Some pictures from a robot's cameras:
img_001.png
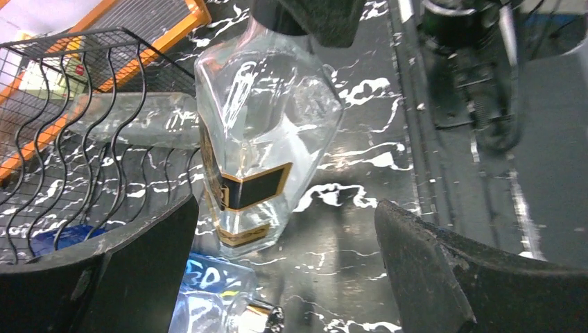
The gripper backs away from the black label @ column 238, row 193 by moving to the right.
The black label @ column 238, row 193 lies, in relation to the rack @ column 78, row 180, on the right side of it in the image.
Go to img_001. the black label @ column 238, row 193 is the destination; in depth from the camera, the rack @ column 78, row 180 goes closer
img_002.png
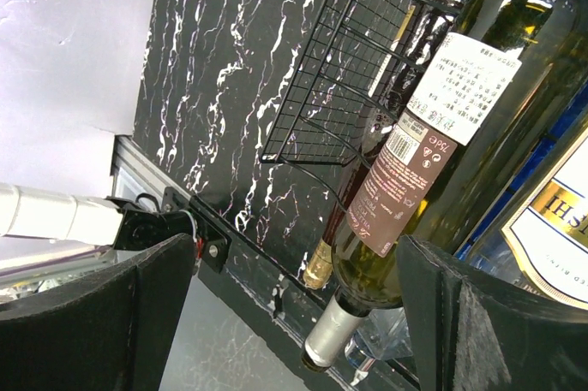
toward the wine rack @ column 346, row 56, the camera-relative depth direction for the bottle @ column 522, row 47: farther
